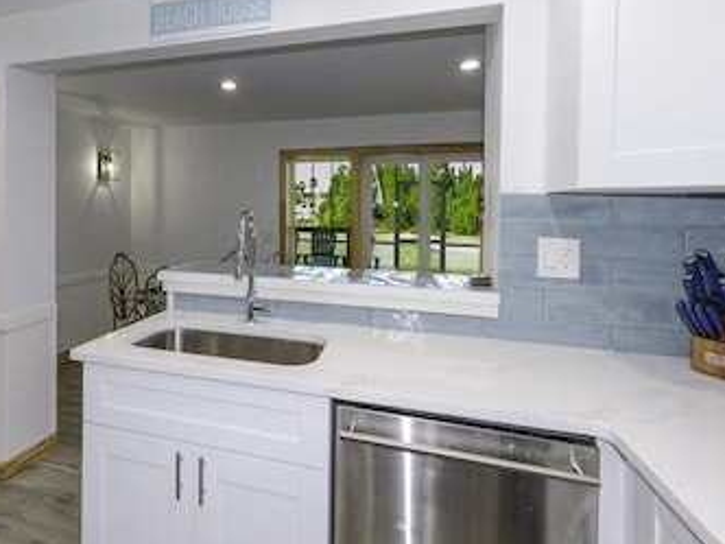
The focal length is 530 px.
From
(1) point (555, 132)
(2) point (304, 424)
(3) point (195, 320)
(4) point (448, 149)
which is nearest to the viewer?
(2) point (304, 424)

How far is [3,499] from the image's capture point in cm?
221

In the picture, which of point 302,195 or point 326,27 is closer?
point 326,27

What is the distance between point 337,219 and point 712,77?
4493 mm

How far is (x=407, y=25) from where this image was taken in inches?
76.8

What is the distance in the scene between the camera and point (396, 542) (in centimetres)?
143

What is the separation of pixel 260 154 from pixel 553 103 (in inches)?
168

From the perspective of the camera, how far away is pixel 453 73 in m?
3.77

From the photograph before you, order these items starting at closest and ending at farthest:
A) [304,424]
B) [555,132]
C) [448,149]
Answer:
1. [304,424]
2. [555,132]
3. [448,149]

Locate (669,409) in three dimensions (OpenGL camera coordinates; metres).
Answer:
(0.68, -0.31, -1.43)

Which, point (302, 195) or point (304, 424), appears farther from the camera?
point (302, 195)

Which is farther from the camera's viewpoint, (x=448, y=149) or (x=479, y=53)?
(x=448, y=149)

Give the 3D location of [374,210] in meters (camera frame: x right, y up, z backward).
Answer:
(0.06, 0.66, -5.61)

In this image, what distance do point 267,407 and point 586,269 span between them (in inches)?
44.2

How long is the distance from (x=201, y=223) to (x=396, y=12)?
436 cm

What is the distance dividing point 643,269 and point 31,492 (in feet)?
8.71

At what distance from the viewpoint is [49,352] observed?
261 centimetres

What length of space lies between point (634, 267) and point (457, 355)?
62 centimetres

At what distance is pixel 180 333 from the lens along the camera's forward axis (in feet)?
6.47

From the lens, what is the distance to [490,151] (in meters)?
2.20

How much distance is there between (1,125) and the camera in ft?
7.19

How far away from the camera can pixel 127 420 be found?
1.51 m

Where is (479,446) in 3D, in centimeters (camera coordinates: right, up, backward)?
(25, -41, -138)
